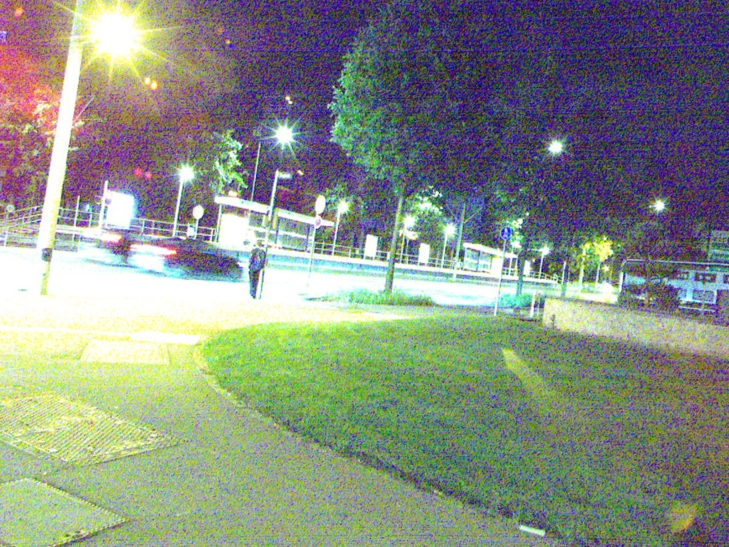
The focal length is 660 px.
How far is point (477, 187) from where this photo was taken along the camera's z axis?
1016 inches

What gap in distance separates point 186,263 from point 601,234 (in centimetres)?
2726

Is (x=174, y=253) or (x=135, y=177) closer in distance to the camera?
(x=174, y=253)

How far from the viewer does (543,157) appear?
33.3 meters

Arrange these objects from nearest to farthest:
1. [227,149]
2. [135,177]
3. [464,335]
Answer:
1. [464,335]
2. [227,149]
3. [135,177]

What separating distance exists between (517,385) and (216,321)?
7.00 m

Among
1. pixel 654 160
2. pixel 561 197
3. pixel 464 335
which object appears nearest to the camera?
pixel 464 335

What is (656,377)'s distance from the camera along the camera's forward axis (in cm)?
629

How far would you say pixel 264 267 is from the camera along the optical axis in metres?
19.7

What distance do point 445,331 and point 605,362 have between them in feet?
7.69

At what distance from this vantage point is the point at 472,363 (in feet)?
22.2

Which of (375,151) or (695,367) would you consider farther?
(375,151)

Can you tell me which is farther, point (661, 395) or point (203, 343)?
point (203, 343)

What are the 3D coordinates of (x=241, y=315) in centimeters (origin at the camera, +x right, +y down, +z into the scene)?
(-252, 83, 1347)

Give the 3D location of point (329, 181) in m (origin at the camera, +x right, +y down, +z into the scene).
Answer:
(-3.88, -9.88, 72.91)

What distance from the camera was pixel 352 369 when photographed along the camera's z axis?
6895 millimetres

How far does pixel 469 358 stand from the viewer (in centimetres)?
695

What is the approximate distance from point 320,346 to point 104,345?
2.69 meters

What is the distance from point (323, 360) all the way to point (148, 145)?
61.4 metres

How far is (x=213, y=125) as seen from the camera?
58.5m

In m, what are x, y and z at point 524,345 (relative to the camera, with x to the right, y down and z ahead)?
(1.79, 0.77, 7.31)

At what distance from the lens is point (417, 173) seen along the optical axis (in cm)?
2340

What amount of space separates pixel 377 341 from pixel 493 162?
17.8 metres
